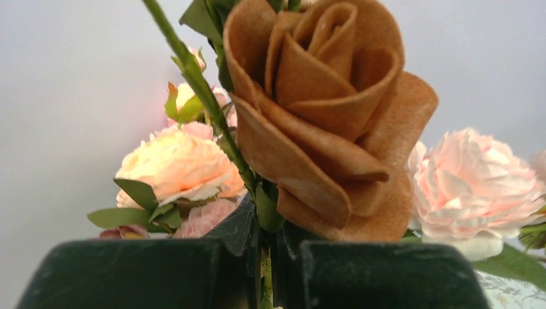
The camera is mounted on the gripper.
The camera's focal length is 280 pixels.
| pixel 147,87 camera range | 28 cm. |
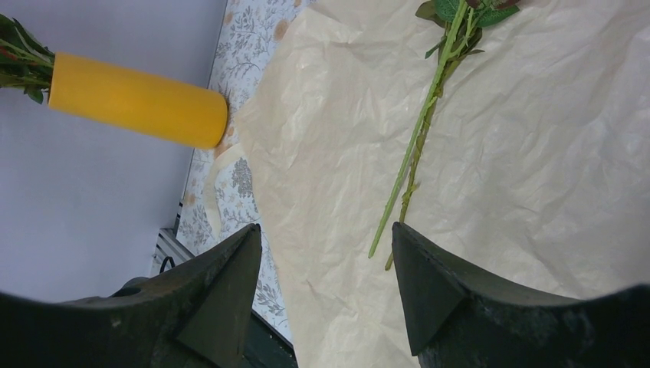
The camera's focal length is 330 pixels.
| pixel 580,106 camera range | 26 cm. |
